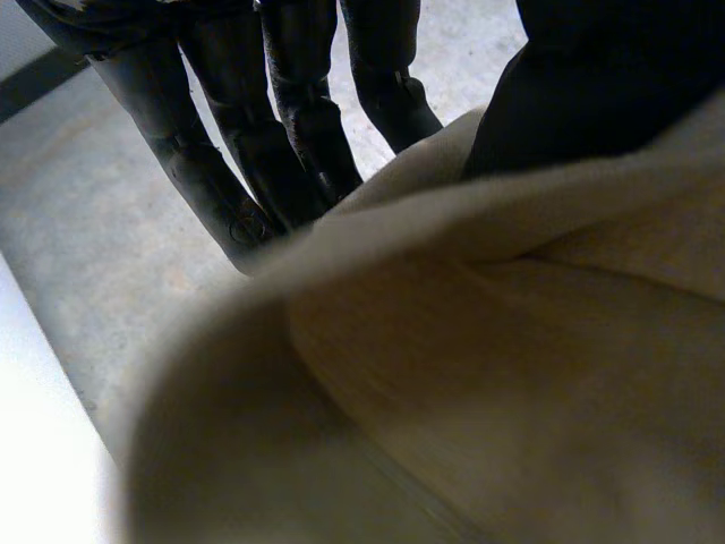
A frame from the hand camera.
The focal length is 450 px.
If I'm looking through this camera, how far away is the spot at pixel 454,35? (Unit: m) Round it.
0.98 m.
